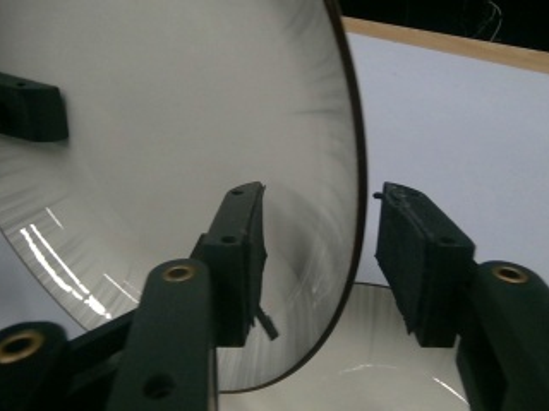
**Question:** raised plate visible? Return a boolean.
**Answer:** True

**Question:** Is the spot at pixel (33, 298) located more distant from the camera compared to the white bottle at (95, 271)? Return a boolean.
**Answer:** The camera can't see the white bottle from here.

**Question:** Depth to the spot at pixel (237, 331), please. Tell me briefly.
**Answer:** It's roughly 0.078 m from the lens.

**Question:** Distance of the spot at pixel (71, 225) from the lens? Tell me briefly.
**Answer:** Looks like 0.174 m.

